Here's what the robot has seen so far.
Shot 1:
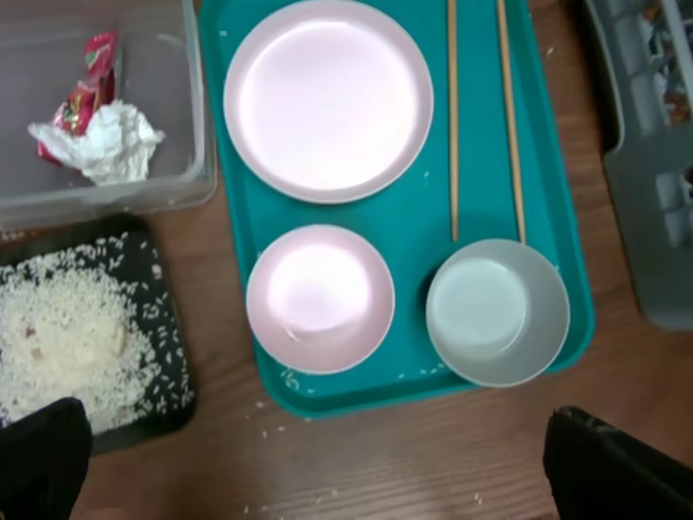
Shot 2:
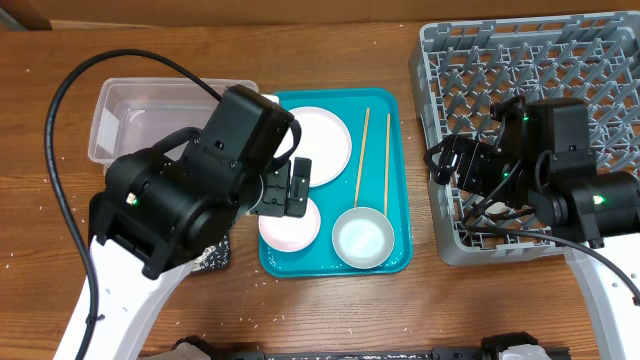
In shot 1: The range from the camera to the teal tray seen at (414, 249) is 0.438 meters.
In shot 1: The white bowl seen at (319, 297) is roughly 0.127 meters across.
